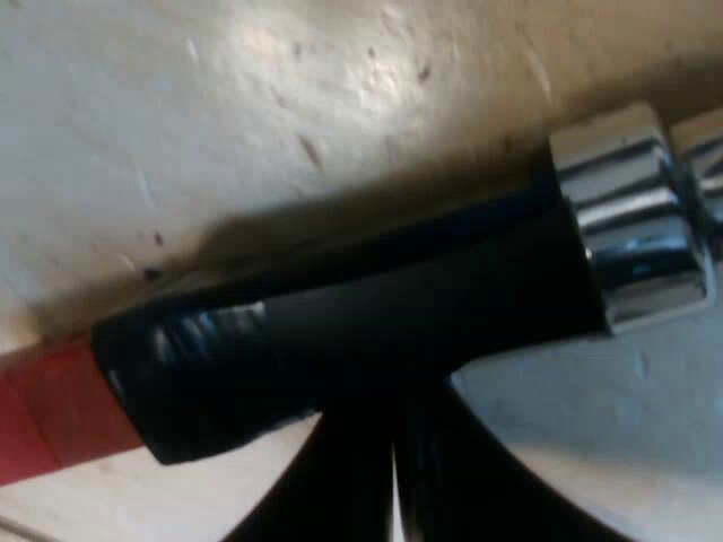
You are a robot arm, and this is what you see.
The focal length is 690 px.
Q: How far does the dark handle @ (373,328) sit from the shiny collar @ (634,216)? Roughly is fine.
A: About 4 centimeters.
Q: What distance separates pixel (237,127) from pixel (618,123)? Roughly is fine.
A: About 6 centimeters.
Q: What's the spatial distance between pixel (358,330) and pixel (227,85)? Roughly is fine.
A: About 4 centimeters.
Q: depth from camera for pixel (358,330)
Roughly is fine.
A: About 9 centimeters.
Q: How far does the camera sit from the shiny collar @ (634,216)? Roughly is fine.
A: About 8 centimeters.
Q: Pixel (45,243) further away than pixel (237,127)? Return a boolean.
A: True
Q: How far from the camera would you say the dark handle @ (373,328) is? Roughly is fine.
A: About 9 centimeters.
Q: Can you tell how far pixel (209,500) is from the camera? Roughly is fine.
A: About 15 centimeters.
